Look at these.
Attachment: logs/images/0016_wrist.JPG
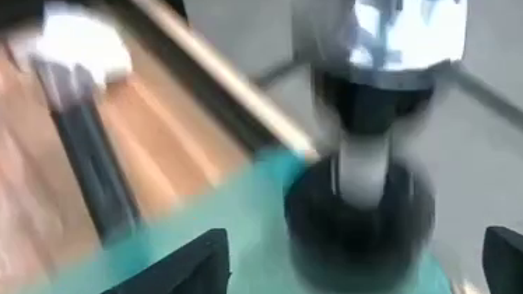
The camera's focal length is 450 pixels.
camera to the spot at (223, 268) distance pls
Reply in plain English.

The spot at (223, 268) sits about 9.9 cm away.

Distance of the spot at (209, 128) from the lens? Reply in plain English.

Estimated at 34.2 cm.

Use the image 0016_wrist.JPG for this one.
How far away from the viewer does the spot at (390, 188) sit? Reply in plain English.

It's 8.1 cm away.

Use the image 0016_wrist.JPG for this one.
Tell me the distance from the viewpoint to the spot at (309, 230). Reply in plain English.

About 8.6 cm from the camera.

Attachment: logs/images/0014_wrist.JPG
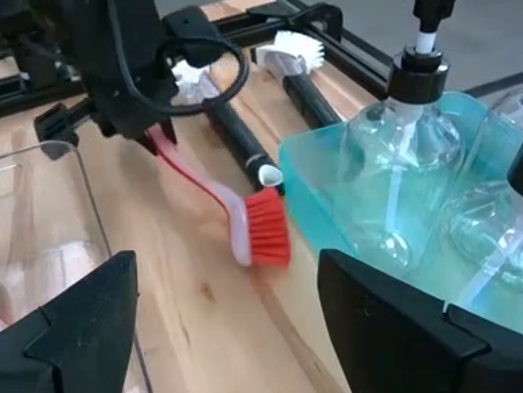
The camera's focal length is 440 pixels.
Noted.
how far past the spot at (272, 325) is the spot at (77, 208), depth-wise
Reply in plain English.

Just about 8.7 cm.

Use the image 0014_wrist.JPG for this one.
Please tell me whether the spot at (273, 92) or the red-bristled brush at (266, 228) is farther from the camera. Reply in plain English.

The spot at (273, 92) is the farther one.

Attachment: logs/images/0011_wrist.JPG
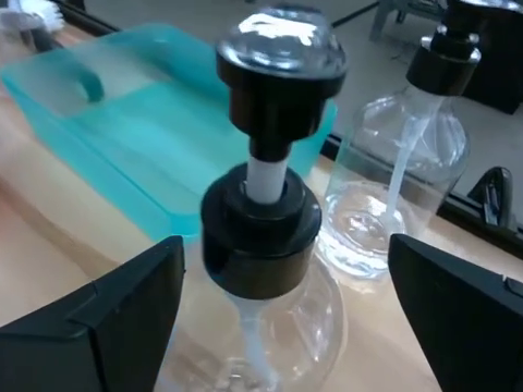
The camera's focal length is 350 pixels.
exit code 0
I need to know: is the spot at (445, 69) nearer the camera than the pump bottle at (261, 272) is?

no

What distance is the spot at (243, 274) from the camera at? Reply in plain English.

Close to 8.7 cm.

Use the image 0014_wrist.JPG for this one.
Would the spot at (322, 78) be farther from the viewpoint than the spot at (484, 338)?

yes

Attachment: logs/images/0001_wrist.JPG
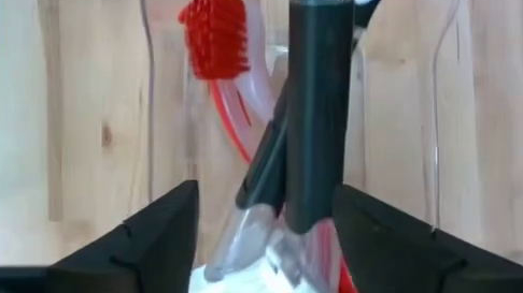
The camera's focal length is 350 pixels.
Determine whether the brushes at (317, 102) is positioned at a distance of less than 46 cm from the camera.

yes

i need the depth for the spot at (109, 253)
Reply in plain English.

6.1 cm from the camera.

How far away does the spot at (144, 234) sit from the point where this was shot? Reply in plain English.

About 7.0 cm from the camera.

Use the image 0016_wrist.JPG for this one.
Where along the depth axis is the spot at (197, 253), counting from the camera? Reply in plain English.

Somewhere near 9.2 cm.

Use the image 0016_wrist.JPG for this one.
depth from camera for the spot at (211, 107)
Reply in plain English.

34.8 cm.

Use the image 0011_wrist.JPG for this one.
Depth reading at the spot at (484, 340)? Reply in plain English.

I'd say 6.9 cm.

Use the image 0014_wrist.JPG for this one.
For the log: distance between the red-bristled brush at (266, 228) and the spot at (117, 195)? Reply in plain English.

16.6 cm

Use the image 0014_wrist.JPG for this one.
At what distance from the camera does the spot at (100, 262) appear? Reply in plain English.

It's about 37.0 cm away.

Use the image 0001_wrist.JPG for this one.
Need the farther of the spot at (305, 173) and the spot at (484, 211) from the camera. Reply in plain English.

The spot at (484, 211) is more distant.

